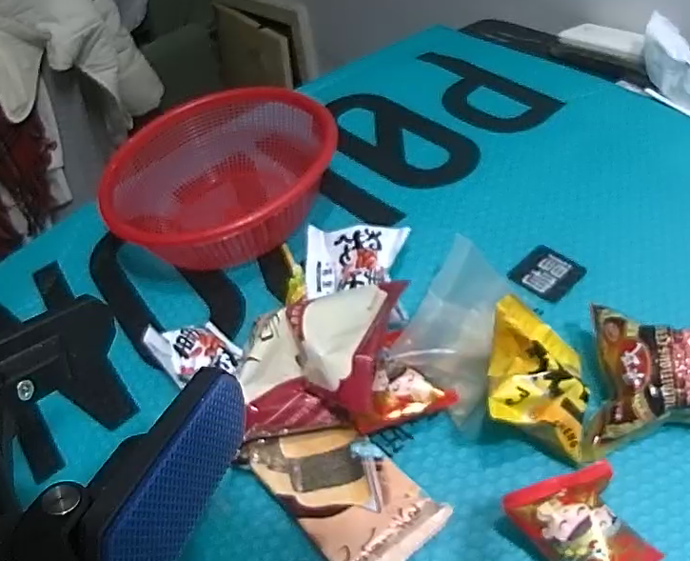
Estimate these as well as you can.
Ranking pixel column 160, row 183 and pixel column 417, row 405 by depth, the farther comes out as pixel column 160, row 183.
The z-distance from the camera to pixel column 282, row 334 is 269 mm.
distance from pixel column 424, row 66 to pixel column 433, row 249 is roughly 259 mm
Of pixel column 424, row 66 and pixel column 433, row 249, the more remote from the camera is pixel column 424, row 66.
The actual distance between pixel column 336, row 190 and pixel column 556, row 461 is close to 261 mm.
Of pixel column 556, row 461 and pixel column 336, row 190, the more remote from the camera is pixel column 336, row 190.
